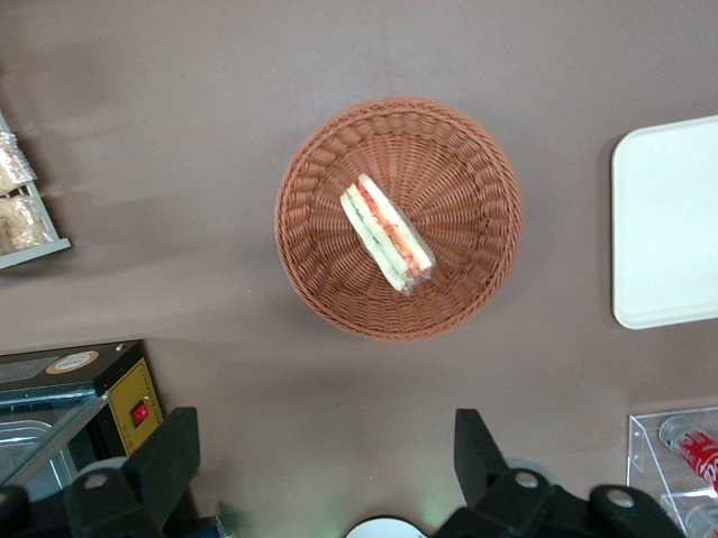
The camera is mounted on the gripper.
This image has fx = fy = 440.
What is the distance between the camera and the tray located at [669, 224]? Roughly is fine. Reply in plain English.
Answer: The range from the camera to the tray located at [669, 224] is 22in.
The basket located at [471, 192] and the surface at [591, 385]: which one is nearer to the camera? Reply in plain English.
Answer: In the comparison between the basket located at [471, 192] and the surface at [591, 385], the closer to the camera is the basket located at [471, 192].
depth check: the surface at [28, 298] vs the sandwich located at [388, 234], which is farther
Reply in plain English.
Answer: From the camera's viewpoint, the farther of the surface at [28, 298] and the sandwich located at [388, 234] is the surface at [28, 298].
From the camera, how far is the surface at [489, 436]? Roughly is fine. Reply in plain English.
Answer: The distance from the camera to the surface at [489, 436] is 5in.
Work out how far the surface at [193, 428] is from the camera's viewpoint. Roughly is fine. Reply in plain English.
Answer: The range from the camera to the surface at [193, 428] is 6in.
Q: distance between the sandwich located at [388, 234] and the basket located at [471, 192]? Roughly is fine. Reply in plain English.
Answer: The real-world distance between the sandwich located at [388, 234] and the basket located at [471, 192] is approximately 5in.
